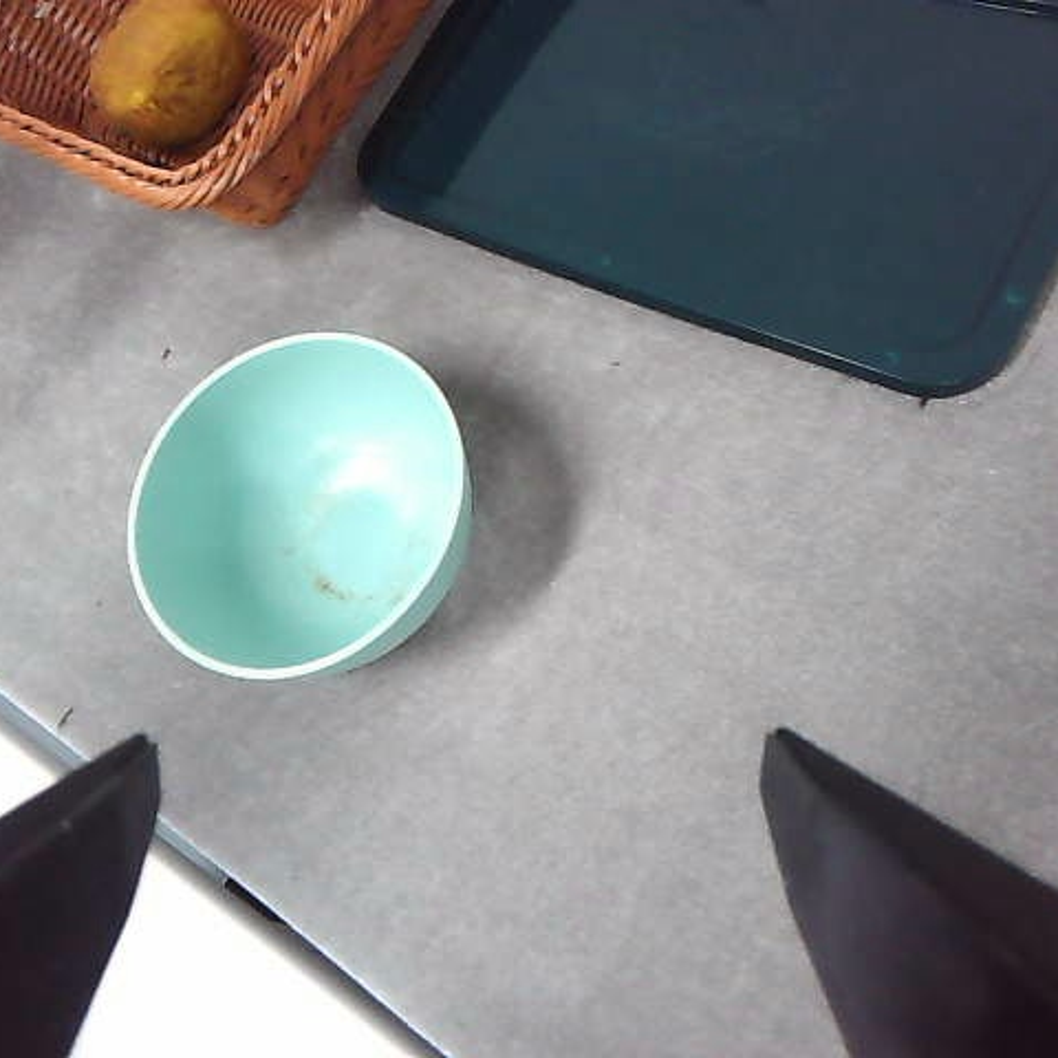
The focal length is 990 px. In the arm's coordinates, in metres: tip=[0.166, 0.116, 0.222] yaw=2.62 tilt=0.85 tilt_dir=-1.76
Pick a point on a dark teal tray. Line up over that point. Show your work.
Dark teal tray: pixel (847, 186)
Going straight down, the gripper lands at: (691, 887)
Offset right in the image: about 0.076 m
Offset up in the image: about 0.233 m
Image right, in the arm's axes = (cos(yaw), sin(yaw)) = (cos(2.62), sin(2.62)) = (-0.867, 0.498)
Image up, in the arm's axes = (-sin(yaw), cos(yaw)) = (-0.498, -0.867)
Move = offset right * image right + offset up * image up = 0.076 * (-0.867, 0.498) + 0.233 * (-0.498, -0.867) = (-0.182, -0.164) m
Goal = tip + move = (0.166, 0.116) + (-0.182, -0.164) = (-0.016, -0.048) m
Length of the move = sqrt((-0.182)^2 + (-0.164)^2) = 0.245 m
Lined up before moving (within 0.02 m)? 0.245 >= 0.02, so no
